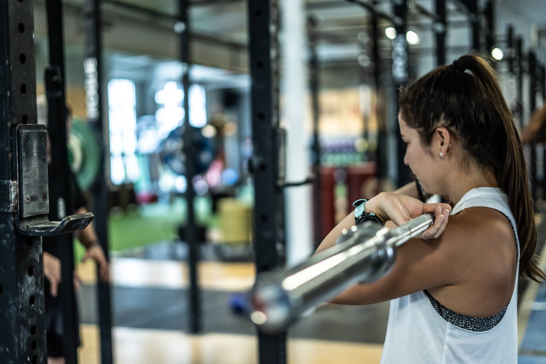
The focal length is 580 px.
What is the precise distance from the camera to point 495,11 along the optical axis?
6.20 meters

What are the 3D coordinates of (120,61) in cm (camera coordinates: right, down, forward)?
(-357, -282, 1355)

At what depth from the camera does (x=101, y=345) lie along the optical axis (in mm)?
3172

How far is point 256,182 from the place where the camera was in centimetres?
190

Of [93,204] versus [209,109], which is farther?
[209,109]

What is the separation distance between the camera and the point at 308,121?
16.5m

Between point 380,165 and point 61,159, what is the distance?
3.83 m

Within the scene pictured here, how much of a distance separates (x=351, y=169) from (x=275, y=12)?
741cm

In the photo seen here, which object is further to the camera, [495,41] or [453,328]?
[495,41]

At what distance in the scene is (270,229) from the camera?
6.23 feet

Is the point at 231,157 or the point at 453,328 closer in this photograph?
the point at 453,328

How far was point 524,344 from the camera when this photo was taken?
3531 mm

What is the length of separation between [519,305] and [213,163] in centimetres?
1119

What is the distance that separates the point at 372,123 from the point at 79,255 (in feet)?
37.1

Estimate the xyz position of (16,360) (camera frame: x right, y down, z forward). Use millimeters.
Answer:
(-458, 318, 1033)

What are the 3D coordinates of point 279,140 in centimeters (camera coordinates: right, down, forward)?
(2, -13, 189)

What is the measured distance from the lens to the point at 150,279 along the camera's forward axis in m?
6.68

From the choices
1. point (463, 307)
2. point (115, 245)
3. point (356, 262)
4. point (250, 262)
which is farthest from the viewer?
point (115, 245)

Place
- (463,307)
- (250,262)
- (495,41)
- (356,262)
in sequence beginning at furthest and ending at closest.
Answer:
(250,262)
(495,41)
(463,307)
(356,262)

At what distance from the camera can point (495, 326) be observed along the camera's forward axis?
1.15 m

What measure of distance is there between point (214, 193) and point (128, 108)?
620 cm

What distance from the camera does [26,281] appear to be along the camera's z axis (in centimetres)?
104

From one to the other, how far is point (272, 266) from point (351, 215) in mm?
819
